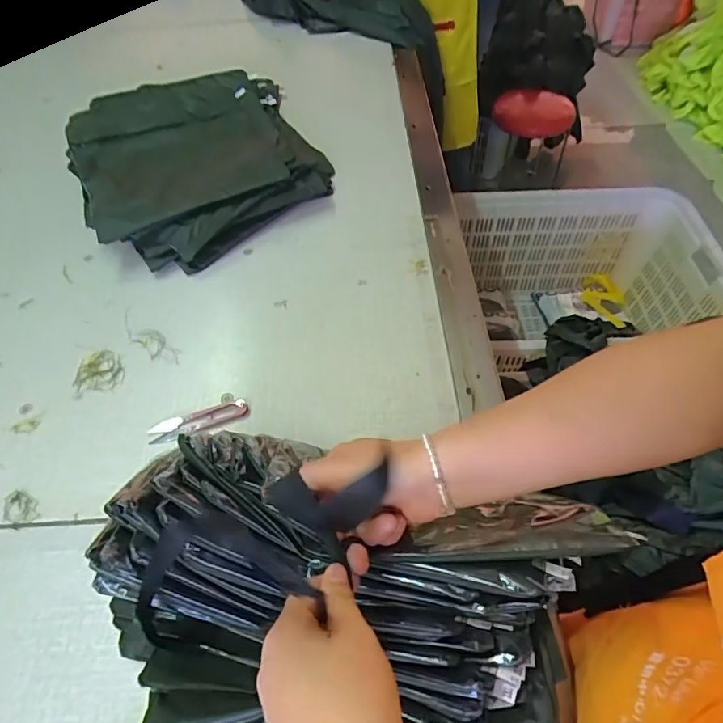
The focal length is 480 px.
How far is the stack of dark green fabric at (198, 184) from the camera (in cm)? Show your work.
Edges: (83, 216), (280, 99)
Physical size: about 34.6 cm
Apparent size = sqrt((280 - 83)^2 + (216 - 99)^2) = 229 px
Depth = focal length * physical size / apparent size = 480 * 34.6 / 229 = 72.5 cm
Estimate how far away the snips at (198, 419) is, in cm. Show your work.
Edges: (149, 437), (249, 406)
Physical size: about 11.0 cm
Apparent size = sqrt((249 - 149)^2 + (437 - 406)^2) = 105 px
Depth = focal length * physical size / apparent size = 480 * 11.0 / 105 = 50.3 cm
